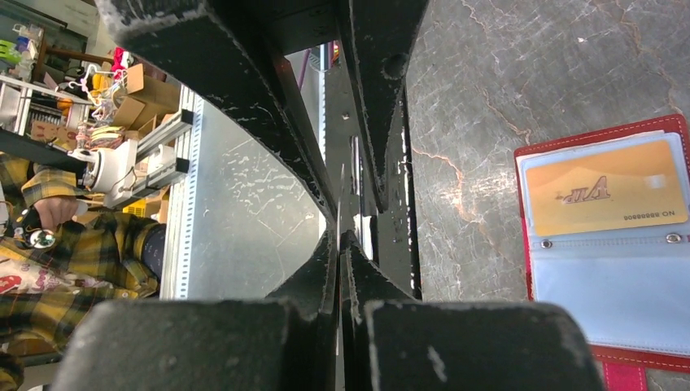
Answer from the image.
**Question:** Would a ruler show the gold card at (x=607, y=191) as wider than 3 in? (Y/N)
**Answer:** N.

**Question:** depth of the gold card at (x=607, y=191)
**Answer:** 9.5 in.

